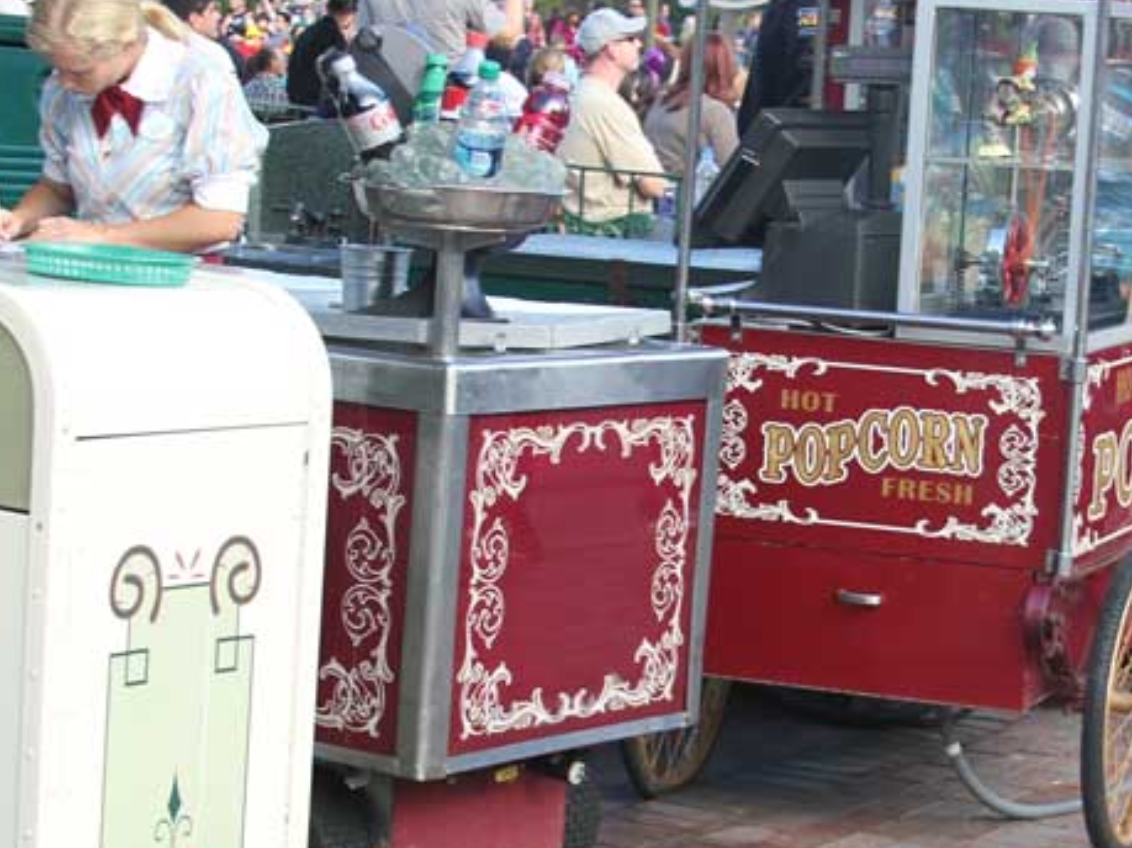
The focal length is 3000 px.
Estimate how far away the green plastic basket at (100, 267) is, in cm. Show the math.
Opposite edges: (23, 259), (193, 272)
Physical size ≈ 30.7 cm
Size in the image = sqrt((193 - 23)^2 + (272 - 259)^2) = 170 px
Depth = focal length * physical size / size in the image = 3000 * 30.7 / 170 = 541.8 cm
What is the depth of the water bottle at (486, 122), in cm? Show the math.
Opposite edges: (492, 81), (477, 177)
Physical size ≈ 20.1 cm
Size in the image = sqrt((492 - 477)^2 + (177 - 81)^2) = 97 px
Depth = focal length * physical size / size in the image = 3000 * 20.1 / 97 = 621.6 cm
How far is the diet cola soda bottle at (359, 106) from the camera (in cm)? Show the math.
Opposite edges: (336, 53), (388, 155)
Physical size ≈ 29.4 cm
Size in the image = sqrt((388 - 336)^2 + (155 - 53)^2) = 114 px
Depth = focal length * physical size / size in the image = 3000 * 29.4 / 114 = 773.7 cm
